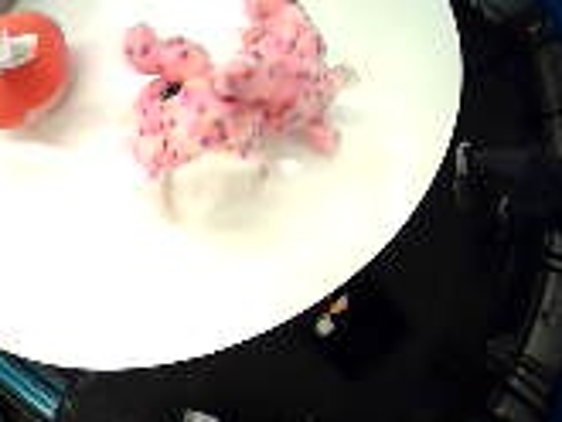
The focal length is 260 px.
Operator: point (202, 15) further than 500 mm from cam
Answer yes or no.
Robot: no
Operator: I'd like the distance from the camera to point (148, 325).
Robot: 197 mm
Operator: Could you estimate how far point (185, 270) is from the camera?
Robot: 204 mm
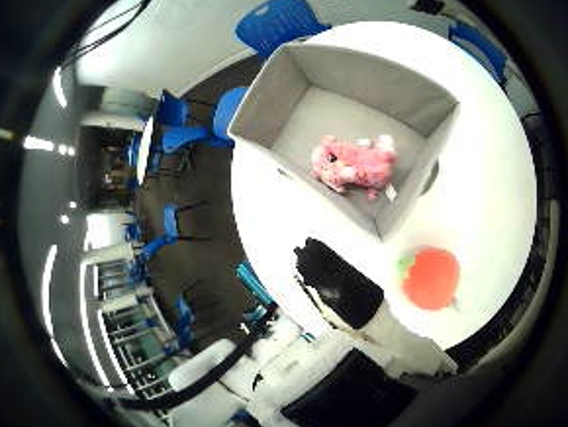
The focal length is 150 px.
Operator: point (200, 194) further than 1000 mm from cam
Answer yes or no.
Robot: yes
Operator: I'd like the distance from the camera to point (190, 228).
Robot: 2233 mm
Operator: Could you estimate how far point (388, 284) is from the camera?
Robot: 276 mm
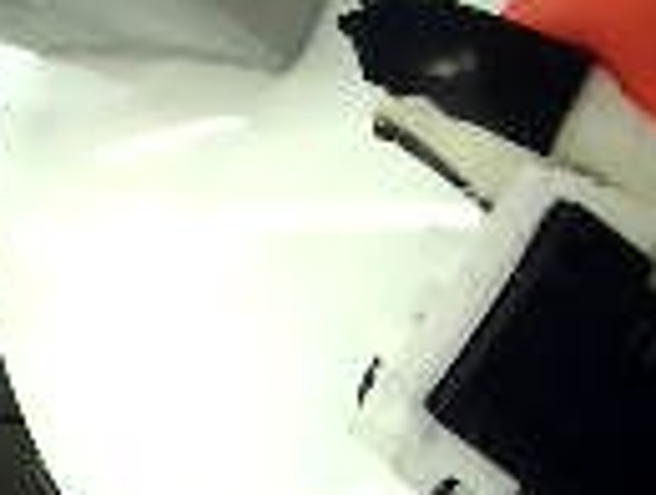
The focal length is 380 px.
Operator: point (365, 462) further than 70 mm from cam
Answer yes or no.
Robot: yes
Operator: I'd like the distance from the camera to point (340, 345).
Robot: 152 mm
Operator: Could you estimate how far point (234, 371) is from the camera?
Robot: 173 mm
